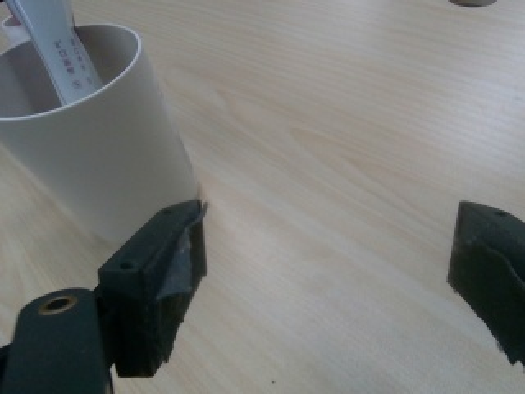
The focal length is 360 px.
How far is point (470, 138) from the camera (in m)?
0.24
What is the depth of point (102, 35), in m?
0.18
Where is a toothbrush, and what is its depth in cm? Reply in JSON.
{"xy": [71, 56], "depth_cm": 15.9}
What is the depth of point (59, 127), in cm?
14.2
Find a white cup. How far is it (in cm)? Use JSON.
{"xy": [99, 145], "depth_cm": 15.6}
